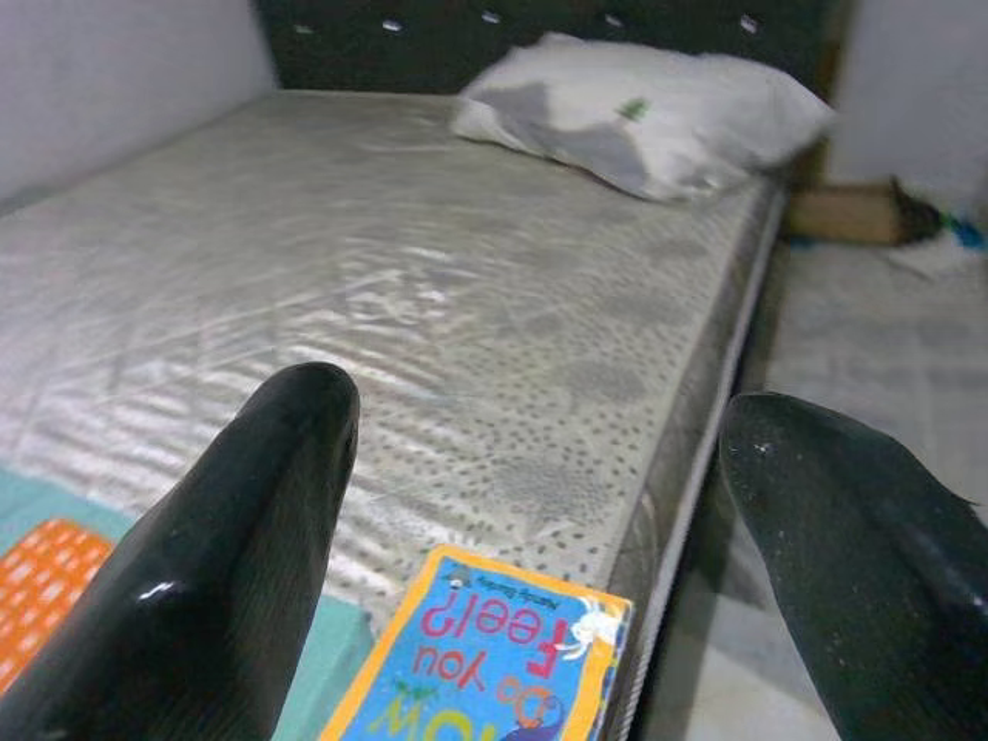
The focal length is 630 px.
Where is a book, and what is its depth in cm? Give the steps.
Location: (496, 649)
Edge pixels: (378, 640), (603, 706)
Span in the image = √((603 - 378)² + (706 - 640)²) = 234 px
Real span ≈ 17.0 cm
Depth = focal length × real span / span in the image = 630 × 17.0 / 234 = 45.8 cm
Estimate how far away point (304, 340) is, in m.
0.794
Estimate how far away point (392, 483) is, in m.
0.596
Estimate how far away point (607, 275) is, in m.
0.854
